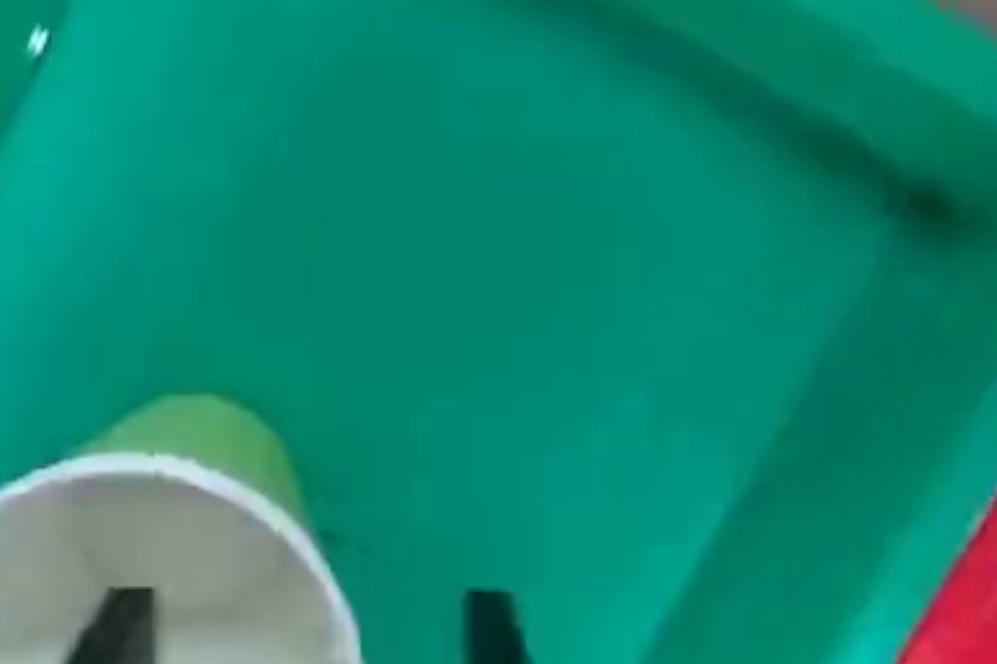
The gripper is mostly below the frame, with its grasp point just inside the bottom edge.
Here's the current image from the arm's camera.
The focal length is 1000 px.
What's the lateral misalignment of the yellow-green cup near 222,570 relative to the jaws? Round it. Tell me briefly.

Looks like 2 cm left.

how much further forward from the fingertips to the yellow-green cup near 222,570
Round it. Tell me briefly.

Looks like 5 cm.

